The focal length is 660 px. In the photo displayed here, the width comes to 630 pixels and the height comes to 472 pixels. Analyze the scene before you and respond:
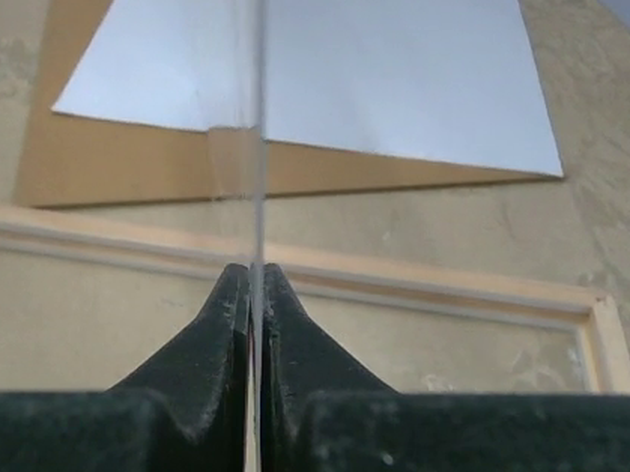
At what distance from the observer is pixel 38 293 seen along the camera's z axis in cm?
39.2

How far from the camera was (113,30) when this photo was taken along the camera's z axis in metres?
0.575

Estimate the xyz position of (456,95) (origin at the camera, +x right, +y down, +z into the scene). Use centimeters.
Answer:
(11.8, -11.9, 55.7)

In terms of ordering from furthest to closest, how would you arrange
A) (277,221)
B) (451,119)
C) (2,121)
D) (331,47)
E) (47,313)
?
1. (331,47)
2. (451,119)
3. (2,121)
4. (277,221)
5. (47,313)

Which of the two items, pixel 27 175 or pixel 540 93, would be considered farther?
pixel 540 93

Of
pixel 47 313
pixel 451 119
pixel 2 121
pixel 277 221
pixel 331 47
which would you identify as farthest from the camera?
pixel 331 47

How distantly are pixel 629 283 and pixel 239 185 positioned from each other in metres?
0.269

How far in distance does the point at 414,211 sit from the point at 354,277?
3.45 inches

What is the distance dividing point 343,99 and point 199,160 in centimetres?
13.7

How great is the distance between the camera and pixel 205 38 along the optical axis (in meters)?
0.579

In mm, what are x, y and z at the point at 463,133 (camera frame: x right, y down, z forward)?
(116, -82, 526)

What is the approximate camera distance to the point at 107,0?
60.8 centimetres

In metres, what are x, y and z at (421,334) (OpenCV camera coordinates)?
(0.063, 0.059, 0.404)

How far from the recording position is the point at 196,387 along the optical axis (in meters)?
0.079

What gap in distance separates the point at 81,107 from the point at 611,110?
0.440m

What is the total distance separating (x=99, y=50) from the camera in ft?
1.812

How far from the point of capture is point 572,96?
0.577 metres

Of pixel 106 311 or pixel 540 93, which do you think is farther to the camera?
pixel 540 93

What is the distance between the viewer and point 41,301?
1.275 ft

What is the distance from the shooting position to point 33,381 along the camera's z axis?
1.167ft

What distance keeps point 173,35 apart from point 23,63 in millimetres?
134

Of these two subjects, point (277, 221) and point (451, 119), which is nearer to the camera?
point (277, 221)

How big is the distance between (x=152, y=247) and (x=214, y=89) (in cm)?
18.2
